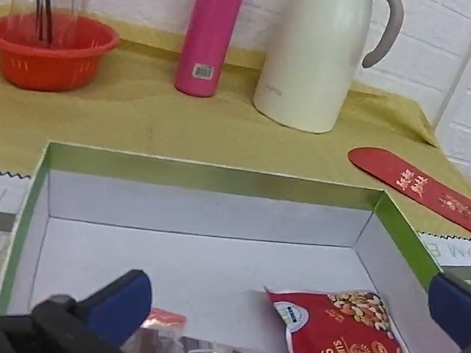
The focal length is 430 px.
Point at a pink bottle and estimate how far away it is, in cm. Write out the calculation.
Location: (210, 26)
Edge pixels: (189, 19), (233, 33)
Span in the image = sqrt((233 - 189)**2 + (33 - 19)**2) = 46 px
Actual span ~ 6.4 cm
Depth = focal length * actual span / span in the image = 430 * 6.4 / 46 = 59.8 cm
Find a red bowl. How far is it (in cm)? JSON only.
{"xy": [52, 51], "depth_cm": 40.9}
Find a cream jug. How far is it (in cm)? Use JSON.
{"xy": [321, 43], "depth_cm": 56.0}
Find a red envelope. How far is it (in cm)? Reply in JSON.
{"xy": [422, 192], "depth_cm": 56.7}
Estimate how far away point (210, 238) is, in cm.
34.2
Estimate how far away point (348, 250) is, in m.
0.391
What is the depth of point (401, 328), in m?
0.317
